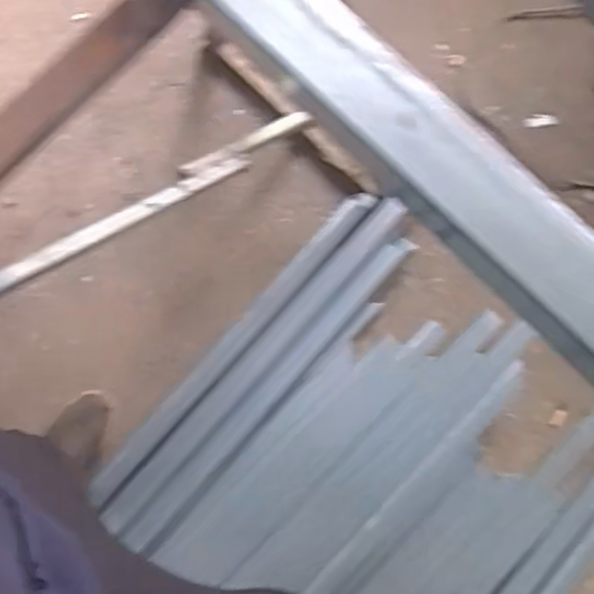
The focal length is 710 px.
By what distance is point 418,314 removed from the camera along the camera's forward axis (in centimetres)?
144.5

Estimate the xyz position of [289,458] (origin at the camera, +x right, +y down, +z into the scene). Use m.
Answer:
(-0.013, 0.301, 1.346)

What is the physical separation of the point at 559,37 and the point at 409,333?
2.553 feet

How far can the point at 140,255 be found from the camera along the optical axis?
1.48m

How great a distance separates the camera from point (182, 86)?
62.62 inches

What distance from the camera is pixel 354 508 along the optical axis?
1295 millimetres

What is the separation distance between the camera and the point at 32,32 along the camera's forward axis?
5.350 feet

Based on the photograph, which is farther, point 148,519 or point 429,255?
point 429,255

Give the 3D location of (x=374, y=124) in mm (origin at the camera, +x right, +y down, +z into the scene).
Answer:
(71, -158, 642)

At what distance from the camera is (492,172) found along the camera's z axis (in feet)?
2.12

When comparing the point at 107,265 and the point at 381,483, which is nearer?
the point at 381,483

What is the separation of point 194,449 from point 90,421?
0.23 meters

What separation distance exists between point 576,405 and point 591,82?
72.0 cm

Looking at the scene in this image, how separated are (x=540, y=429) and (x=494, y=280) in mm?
885

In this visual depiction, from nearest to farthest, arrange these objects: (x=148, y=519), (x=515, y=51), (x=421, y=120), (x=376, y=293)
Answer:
1. (x=421, y=120)
2. (x=148, y=519)
3. (x=376, y=293)
4. (x=515, y=51)

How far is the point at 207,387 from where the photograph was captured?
1.40 meters

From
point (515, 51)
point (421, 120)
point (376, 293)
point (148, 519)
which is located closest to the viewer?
point (421, 120)

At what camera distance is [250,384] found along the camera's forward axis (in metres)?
1.39

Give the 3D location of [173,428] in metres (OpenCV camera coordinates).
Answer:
(-0.234, 0.250, 1.378)

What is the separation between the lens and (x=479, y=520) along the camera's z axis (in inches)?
55.02

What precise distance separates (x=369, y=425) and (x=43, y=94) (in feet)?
2.85

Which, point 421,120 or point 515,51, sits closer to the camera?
point 421,120

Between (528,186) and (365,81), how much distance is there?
0.583ft
